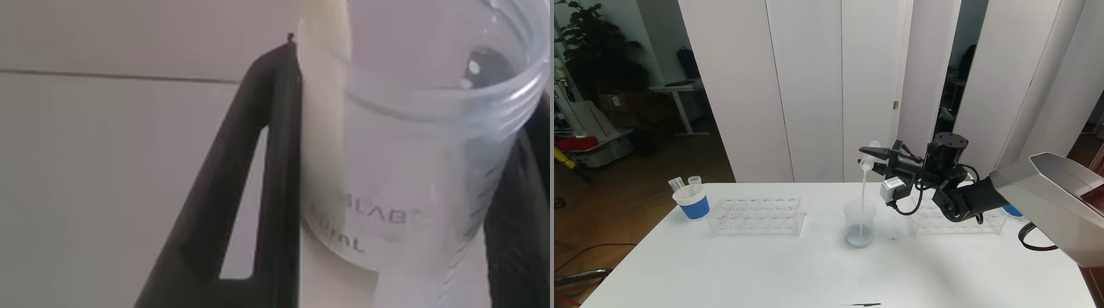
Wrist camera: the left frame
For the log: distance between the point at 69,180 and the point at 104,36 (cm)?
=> 24.0 cm
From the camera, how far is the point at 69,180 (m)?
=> 1.038 m
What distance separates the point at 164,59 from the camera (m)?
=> 1.104 m
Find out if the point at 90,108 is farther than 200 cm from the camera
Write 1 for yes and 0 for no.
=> 0
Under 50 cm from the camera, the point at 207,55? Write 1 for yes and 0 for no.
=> 0
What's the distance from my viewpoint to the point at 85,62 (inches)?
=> 43.1 in
